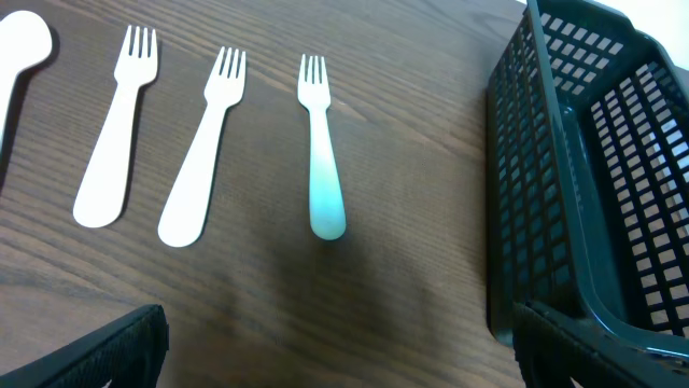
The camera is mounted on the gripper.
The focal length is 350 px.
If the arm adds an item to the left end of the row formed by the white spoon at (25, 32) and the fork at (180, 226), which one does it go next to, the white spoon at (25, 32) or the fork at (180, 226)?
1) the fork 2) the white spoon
2)
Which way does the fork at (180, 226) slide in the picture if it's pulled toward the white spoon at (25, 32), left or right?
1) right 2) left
2)
